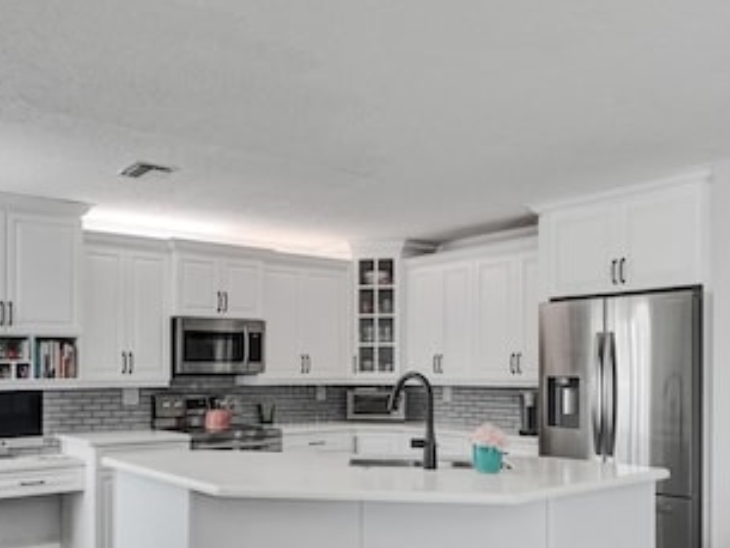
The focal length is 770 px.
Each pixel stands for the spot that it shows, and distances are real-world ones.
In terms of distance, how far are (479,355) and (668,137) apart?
2.59 meters

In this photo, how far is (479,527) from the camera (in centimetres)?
308

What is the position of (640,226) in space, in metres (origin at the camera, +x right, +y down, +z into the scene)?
(1.63, -0.26, 5.07)

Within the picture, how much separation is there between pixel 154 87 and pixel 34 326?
249cm

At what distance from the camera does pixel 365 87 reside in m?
3.36

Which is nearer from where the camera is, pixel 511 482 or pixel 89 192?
pixel 511 482

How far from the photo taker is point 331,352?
6.92 meters

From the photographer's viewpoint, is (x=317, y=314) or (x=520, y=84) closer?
(x=520, y=84)

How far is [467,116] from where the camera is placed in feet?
12.4

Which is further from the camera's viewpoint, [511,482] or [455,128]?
[455,128]

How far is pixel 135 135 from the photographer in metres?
3.85

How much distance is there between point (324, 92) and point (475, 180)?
179cm

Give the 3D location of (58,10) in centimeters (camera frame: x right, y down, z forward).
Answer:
(-101, -86, 254)

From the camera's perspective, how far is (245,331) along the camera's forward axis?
6225 mm

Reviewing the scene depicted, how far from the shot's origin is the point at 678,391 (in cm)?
466

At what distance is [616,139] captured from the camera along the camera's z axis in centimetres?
422

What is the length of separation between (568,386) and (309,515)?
101 inches

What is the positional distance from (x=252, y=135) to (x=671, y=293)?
8.58 ft

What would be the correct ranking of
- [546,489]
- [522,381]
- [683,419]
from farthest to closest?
[522,381], [683,419], [546,489]

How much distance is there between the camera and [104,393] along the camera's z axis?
18.7 ft

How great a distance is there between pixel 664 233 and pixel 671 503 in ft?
5.19

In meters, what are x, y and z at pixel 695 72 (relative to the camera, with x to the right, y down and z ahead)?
(1.26, -0.76, 3.37)

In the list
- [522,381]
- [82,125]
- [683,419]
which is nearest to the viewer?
[82,125]
